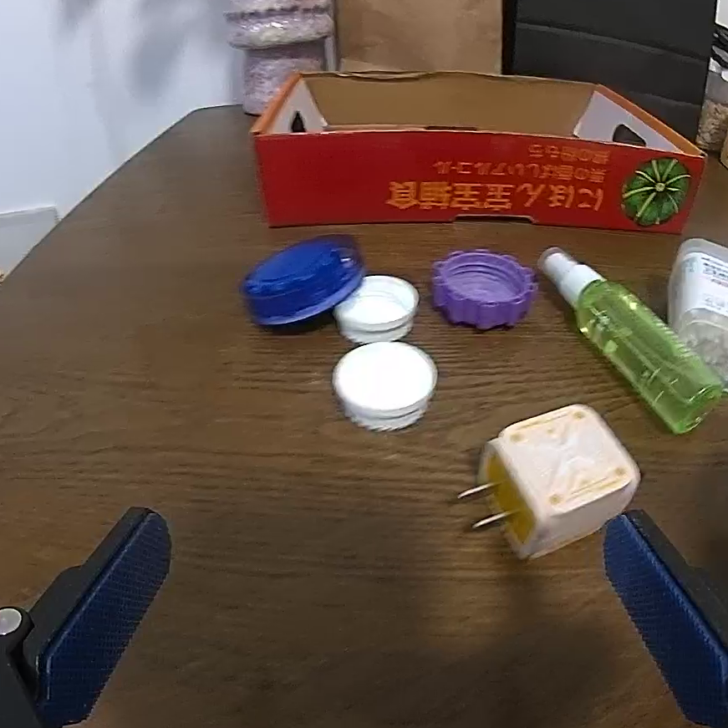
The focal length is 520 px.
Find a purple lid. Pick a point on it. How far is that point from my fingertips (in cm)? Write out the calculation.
Where the fingertips would meet: at (384, 495), depth ≈ 13.1 cm
Purple lid: at (481, 291), depth ≈ 26.6 cm
Forward = object depth - fingertip depth = 26.6 - 13.1 = 13.5 cm
Right of the fingertips ≈ 5.1 cm
Down from the fingertips ≈ -7.1 cm
Straight-line distance = sqrt(forward^2 + right^2 + down^2) = sqrt(13.5^2 + 5.1^2 + (-7.1)^2) = 16.1 cm
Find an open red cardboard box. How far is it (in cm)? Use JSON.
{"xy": [473, 190], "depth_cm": 33.2}
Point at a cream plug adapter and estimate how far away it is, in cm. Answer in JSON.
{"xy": [557, 492], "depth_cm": 15.5}
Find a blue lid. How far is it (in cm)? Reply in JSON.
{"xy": [301, 282], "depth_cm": 24.7}
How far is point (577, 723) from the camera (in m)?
0.125
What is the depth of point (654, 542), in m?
0.088
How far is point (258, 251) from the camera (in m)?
0.328
